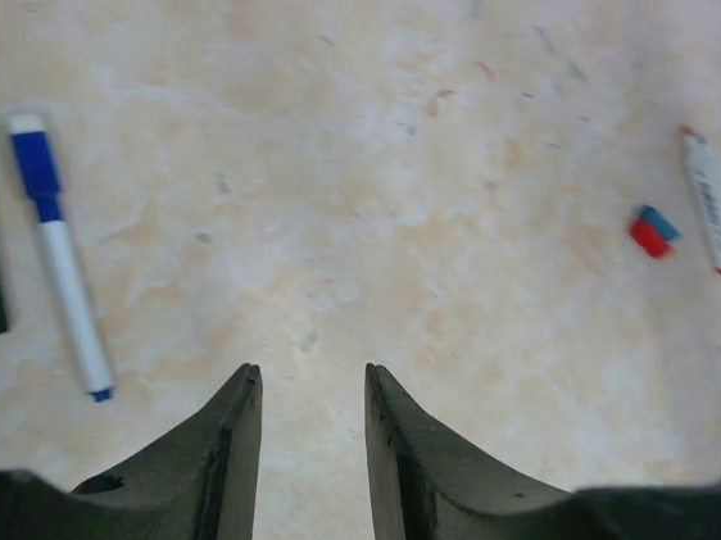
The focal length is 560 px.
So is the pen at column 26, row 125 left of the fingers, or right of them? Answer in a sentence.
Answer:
It's left for the pen at column 26, row 125.
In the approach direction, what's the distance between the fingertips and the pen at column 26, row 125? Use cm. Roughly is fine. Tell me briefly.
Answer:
Around 11 centimeters to go.
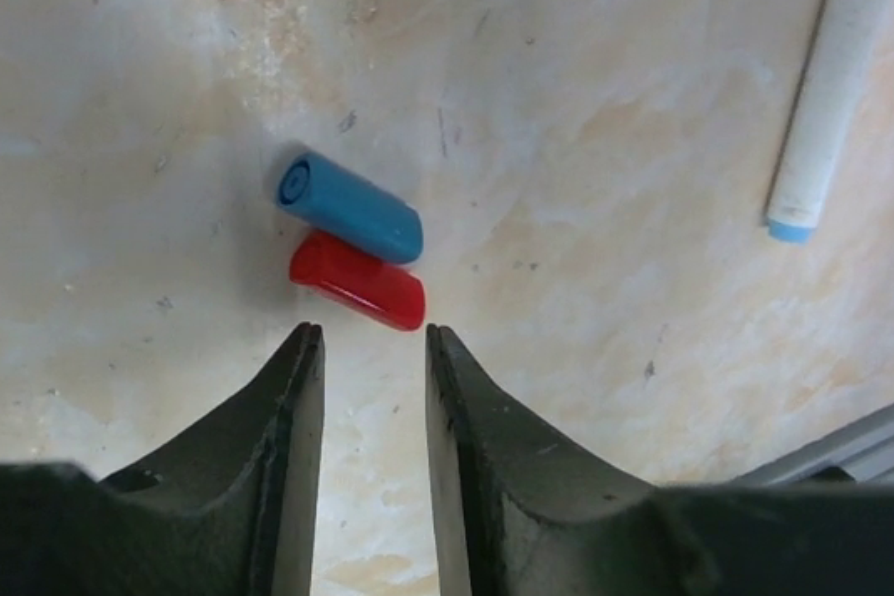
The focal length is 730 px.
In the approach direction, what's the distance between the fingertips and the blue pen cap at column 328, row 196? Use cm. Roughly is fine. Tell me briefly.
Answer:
Around 1 centimeter to go.
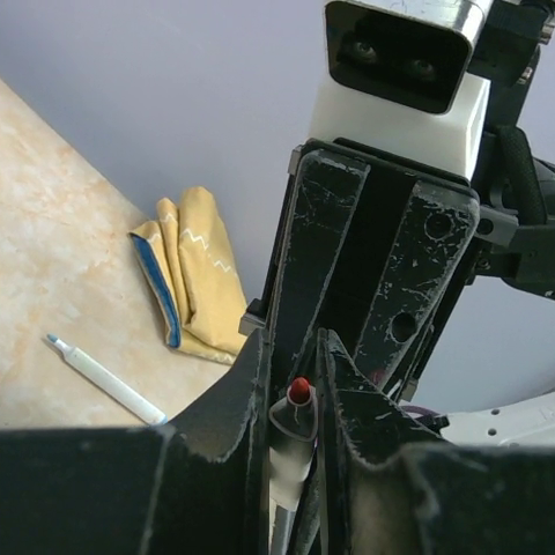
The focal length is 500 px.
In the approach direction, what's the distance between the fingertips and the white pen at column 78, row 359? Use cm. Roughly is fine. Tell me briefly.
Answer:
Around 11 centimeters to go.
